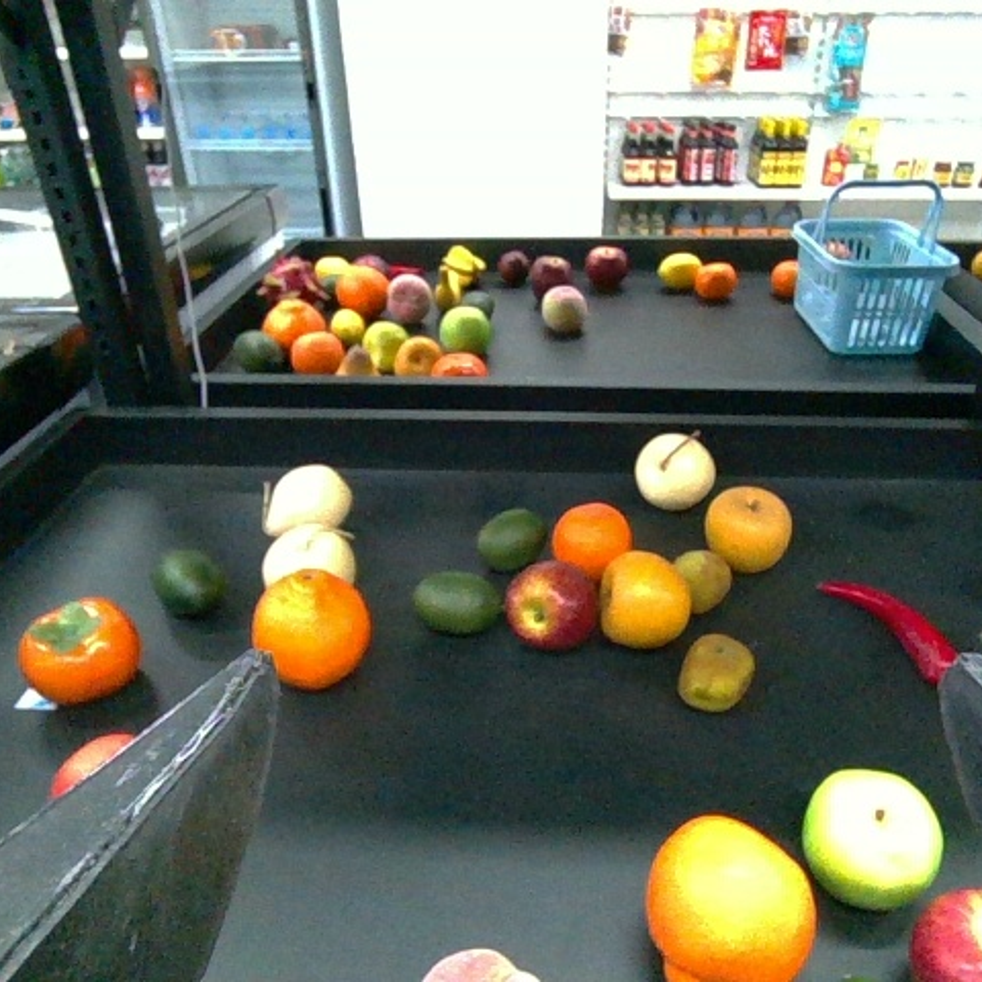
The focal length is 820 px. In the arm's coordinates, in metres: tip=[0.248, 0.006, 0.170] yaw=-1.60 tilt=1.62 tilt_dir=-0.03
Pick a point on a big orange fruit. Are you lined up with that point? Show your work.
Big orange fruit: pixel (729, 901)
Going straight down, the gripper lands: below the image
Offset right in the image ~ 0.089 m
Offset up in the image ~ 0.220 m
Image right, in the arm's axes = (cos(yaw), sin(yaw)) = (cos(-1.60), sin(-1.60)) = (-0.029, -1.000)
Image up, in the arm's axes = (-sin(yaw), cos(yaw)) = (1.000, -0.029)
Move = offset right * image right + offset up * image up = 0.089 * (-0.029, -1.000) + 0.220 * (1.000, -0.029) = (0.217, -0.095) m
New position = tip + move = (0.248, 0.006) + (0.217, -0.095) = (0.465, -0.089) m
Length of the move = sqrt(0.217**2 + (-0.095)**2) = 0.237 m
Lined up (within 0.02 m)? 0.237 >= 0.02, so no
